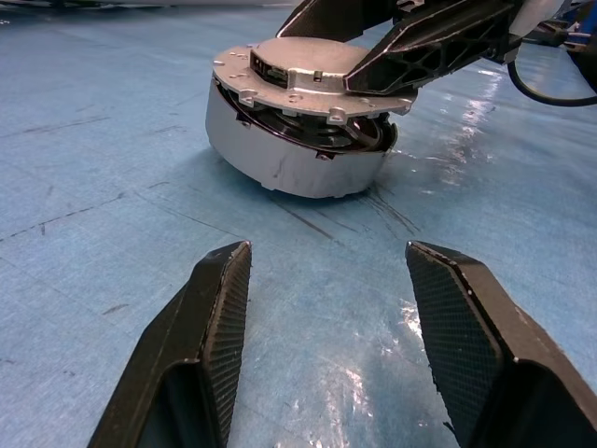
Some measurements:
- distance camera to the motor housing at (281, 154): 14.7 cm
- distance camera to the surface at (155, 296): 11.6 cm
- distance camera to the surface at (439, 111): 31.7 cm
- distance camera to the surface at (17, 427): 8.1 cm
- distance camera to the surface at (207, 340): 6.5 cm
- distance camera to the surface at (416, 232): 16.2 cm
